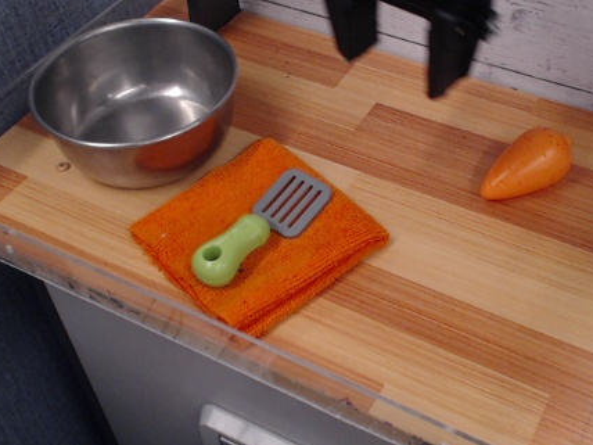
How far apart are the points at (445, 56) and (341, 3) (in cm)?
6.3
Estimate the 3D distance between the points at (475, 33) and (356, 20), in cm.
7.4
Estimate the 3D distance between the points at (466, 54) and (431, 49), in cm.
2.8
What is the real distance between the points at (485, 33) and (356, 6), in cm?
7.8
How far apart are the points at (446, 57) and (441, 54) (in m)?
0.003
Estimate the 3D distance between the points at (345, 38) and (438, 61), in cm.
5.9
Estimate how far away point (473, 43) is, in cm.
40.5
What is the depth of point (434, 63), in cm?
39.6
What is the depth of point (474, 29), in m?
0.380
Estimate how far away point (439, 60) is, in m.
0.393
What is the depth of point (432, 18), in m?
0.380
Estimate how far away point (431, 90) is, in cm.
41.0
